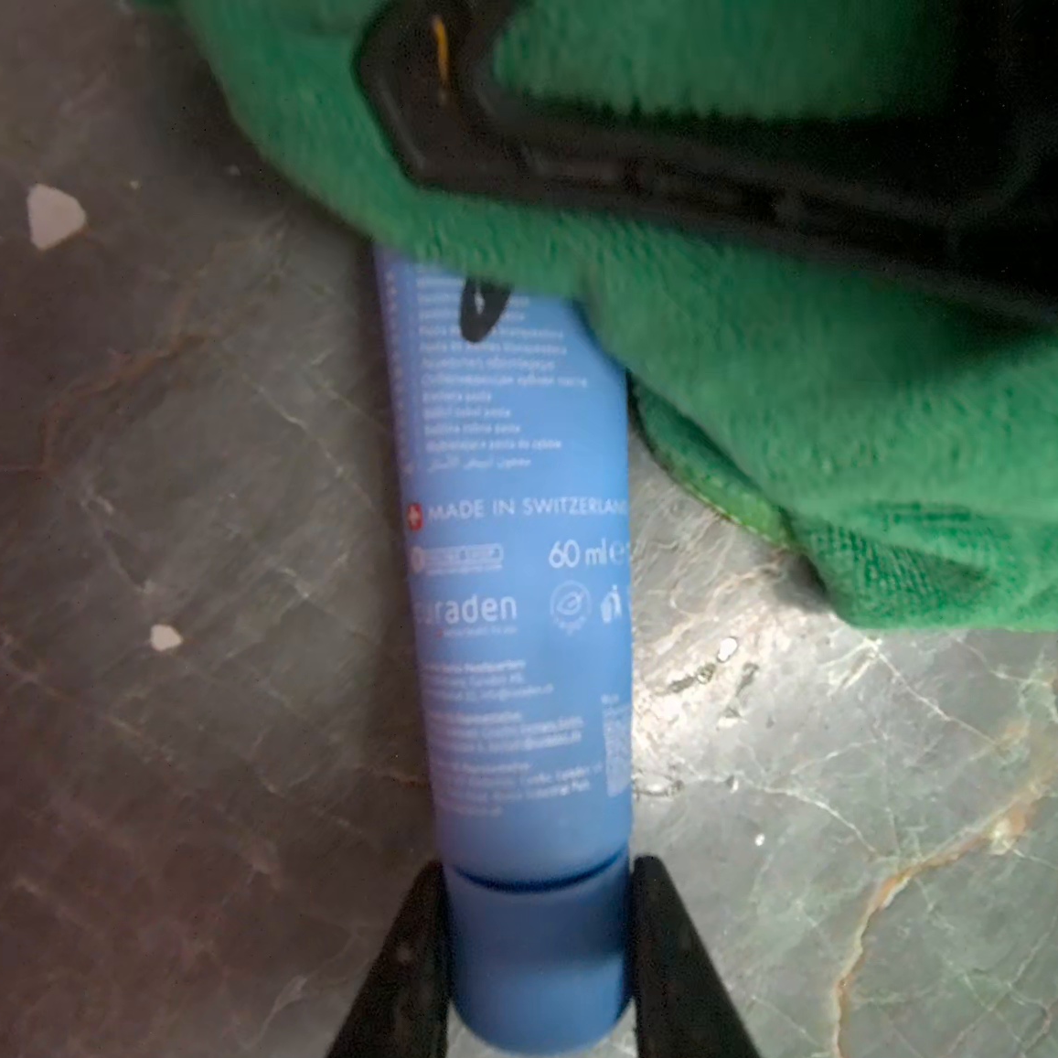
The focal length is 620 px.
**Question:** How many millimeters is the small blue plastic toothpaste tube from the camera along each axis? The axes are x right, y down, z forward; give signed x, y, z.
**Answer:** (-4, -18, 83)

